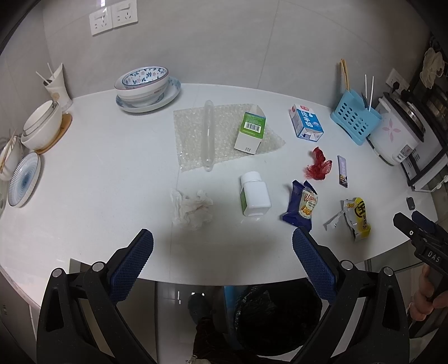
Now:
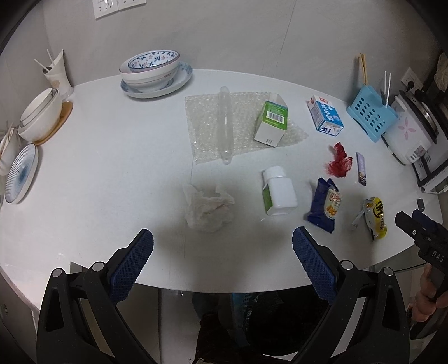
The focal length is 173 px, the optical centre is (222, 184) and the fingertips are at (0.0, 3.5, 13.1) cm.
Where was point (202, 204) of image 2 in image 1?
[184, 206]
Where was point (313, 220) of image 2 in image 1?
[288, 220]
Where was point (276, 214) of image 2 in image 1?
[252, 214]
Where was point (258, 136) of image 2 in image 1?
[237, 145]
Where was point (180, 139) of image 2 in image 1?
[168, 150]
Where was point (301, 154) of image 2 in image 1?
[279, 160]
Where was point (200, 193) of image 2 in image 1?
[183, 196]
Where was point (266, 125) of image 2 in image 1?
[244, 134]
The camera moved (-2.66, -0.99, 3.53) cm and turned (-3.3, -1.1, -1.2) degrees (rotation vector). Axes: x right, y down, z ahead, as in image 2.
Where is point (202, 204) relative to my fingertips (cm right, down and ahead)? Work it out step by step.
In image 1: (184, 206)
Lens distortion: small
With the camera's turn undone = (184, 206) rotated by (3.3, 1.1, 1.2) degrees = (187, 195)
Parallax in x = 187 - 202 = -15 px
Pixels from centre = 187 - 222 = -35 px
Depth = (focal length * move right - pixels from centre * move ahead) / parallax = (173 * (-2.66) - (-35) * 3.53) / (-15) = (-460.18 - (-123.55)) / (-15) = -336.63 / (-15) = 22.4 cm
Right of the camera ~ -2.7 cm
Down from the camera ~ 2.7 cm
Offset = (right, down, depth) - fingertips = (-2.7, 2.7, 22.4) - (0.0, 3.5, 13.1) = (-2.7, -0.8, 9.3) cm
Would closing now pinch that exact spot? no
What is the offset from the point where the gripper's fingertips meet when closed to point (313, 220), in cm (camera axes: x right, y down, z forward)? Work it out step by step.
In image 1: (288, 220)
Lens distortion: too large to triangulate
Depth ~ 24.9 cm
Right of the camera ~ 14.7 cm
Down from the camera ~ 5.9 cm
Offset = (right, down, depth) - fingertips = (14.7, 5.9, 24.9) - (0.0, 3.5, 13.1) = (14.7, 2.4, 11.8) cm
Would closing now pinch that exact spot? no
